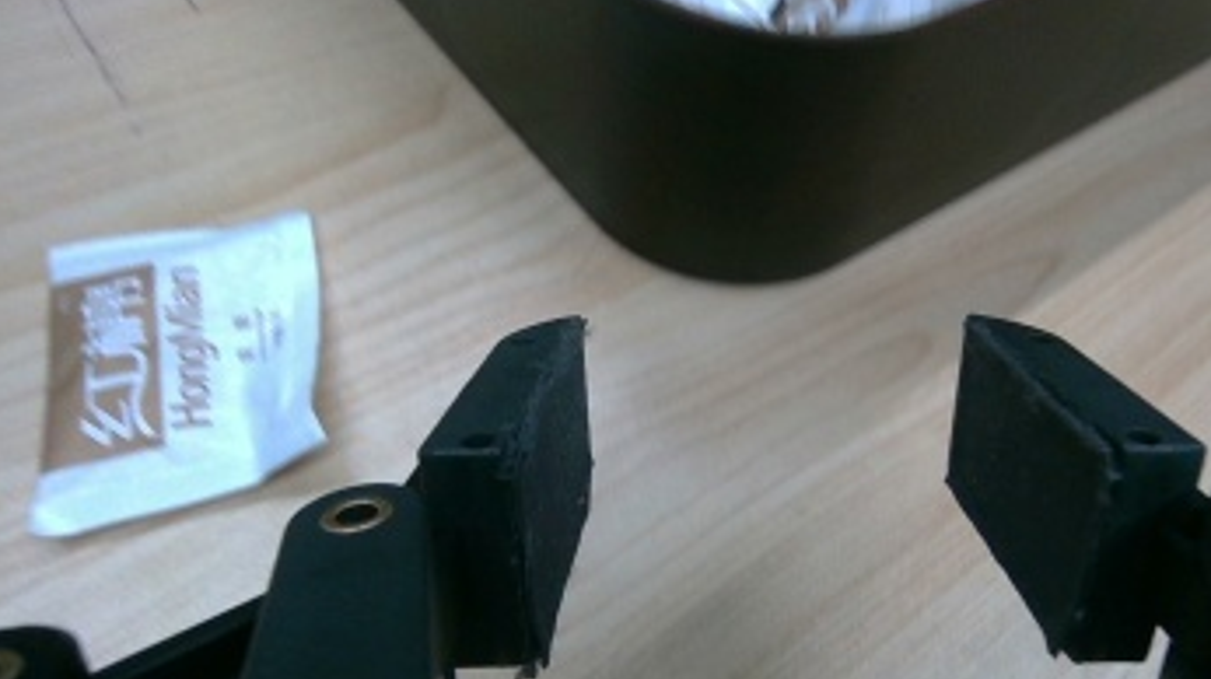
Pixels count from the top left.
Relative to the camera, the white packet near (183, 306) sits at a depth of 15.2 centimetres.
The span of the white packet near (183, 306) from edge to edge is 4.9 centimetres.
